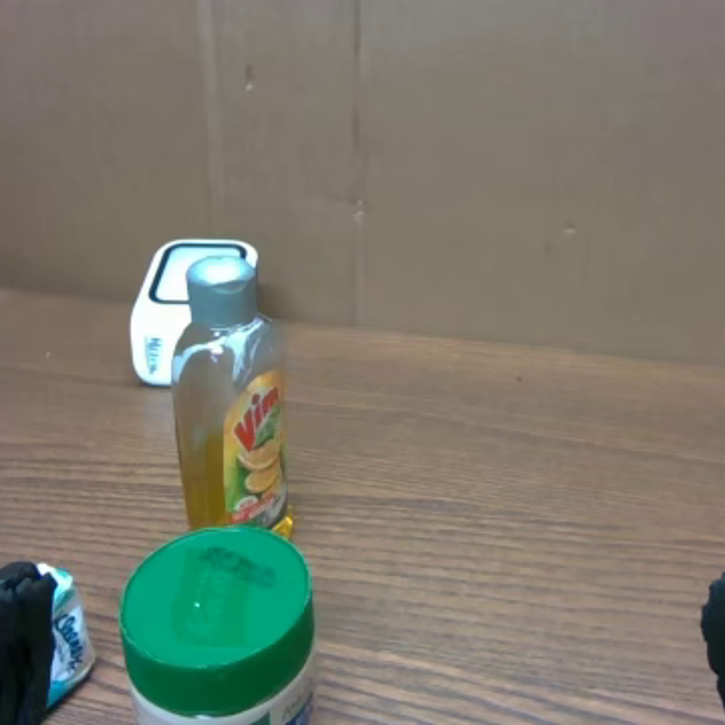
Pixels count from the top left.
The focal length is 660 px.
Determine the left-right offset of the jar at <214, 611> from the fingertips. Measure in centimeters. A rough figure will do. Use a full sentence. Taken left-right from the claw, the jar at <214, 611> is located 6 cm left.
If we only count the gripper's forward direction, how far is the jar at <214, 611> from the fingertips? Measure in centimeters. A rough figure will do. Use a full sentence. Looking down the gripper's axis, the fingertips are behind the jar at <214, 611> by 9 cm.
